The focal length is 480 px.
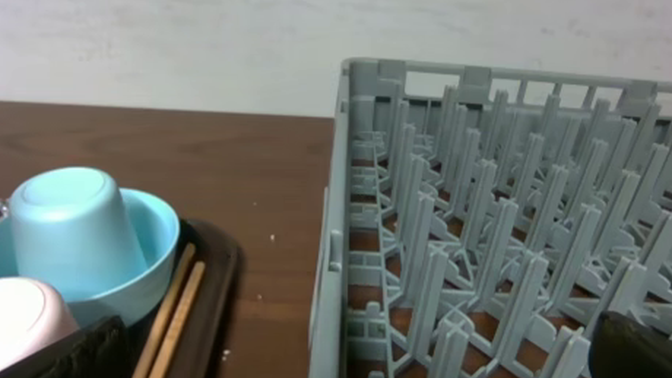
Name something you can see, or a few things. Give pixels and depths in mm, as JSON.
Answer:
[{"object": "grey rack", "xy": [500, 215], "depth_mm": 292}, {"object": "upturned light blue cup", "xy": [69, 229], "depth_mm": 261}]

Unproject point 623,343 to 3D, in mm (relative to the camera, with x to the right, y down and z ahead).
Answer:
(52, 28, 84)

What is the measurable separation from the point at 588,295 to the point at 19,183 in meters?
0.496

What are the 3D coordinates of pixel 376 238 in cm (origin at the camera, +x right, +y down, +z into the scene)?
(3.3, 4.0, 38.7)

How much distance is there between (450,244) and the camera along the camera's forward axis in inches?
14.79

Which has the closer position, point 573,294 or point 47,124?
point 573,294

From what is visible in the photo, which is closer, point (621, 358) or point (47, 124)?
point (621, 358)

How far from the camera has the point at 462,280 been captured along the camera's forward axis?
1.111 feet

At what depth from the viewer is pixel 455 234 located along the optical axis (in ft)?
1.342

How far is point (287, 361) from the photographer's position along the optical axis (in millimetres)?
292

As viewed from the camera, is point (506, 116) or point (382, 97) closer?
point (506, 116)

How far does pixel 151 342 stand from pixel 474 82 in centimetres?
38.1

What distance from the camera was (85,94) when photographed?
59.6 centimetres

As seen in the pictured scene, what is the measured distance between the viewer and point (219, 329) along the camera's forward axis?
309mm

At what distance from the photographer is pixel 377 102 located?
519mm

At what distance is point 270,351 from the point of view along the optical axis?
0.299 metres

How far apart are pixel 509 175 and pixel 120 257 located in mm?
353

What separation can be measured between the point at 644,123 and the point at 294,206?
0.341m
